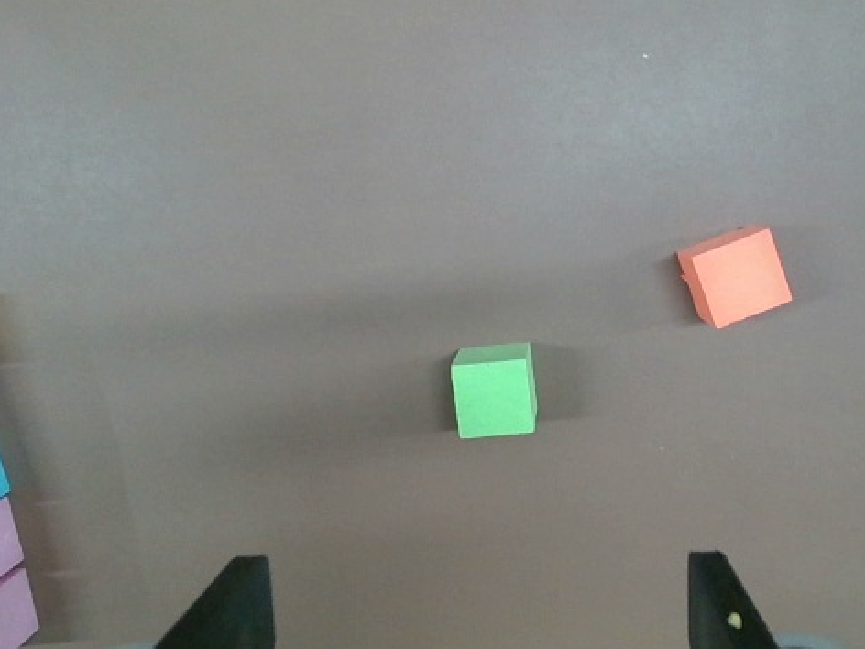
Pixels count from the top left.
TCP approach distance the orange block at pixel x=733, y=274: 0.372 m
the orange block at pixel x=733, y=274 horizontal side vs hand: right
the green cube at pixel x=493, y=380 distance to camera: 0.549 m
Up/down to aim the fingers at the orange block at pixel x=733, y=274 (camera frame): up
